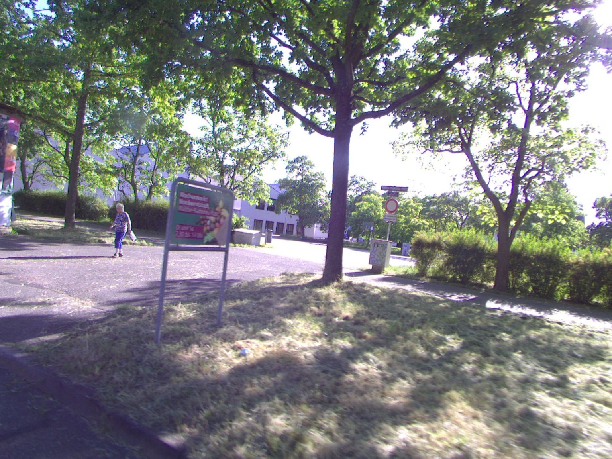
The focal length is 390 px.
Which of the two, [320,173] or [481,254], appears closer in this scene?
[481,254]

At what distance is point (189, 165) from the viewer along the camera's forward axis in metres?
22.9

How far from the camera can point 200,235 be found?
4.35 metres

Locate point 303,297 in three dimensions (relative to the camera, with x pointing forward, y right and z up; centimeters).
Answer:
(737, -4, -123)

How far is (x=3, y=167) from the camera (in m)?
12.9

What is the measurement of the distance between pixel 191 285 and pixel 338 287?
3.28m

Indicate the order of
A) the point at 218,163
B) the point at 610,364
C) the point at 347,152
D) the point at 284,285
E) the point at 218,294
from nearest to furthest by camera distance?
the point at 610,364, the point at 218,294, the point at 284,285, the point at 347,152, the point at 218,163

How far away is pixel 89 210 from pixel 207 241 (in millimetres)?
29356

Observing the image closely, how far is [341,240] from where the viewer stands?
9444mm

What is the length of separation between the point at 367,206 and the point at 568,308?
164ft

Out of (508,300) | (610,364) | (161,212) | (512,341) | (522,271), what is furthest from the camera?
(161,212)

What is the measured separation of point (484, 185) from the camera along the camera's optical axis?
14.2 meters

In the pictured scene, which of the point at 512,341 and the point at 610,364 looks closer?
the point at 610,364

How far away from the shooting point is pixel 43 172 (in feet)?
116

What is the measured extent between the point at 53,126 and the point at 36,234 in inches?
174

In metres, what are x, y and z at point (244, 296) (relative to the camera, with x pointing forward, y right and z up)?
(6.95, -1.08, -1.15)

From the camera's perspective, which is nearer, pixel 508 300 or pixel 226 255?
pixel 226 255

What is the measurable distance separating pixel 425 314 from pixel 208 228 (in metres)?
4.64

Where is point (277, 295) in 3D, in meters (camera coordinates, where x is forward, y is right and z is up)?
(7.40, -0.54, -1.20)

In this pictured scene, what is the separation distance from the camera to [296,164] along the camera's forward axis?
6135 cm

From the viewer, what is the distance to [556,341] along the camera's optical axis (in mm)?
6388

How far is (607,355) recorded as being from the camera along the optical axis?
5854mm

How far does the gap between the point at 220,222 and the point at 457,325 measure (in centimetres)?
452
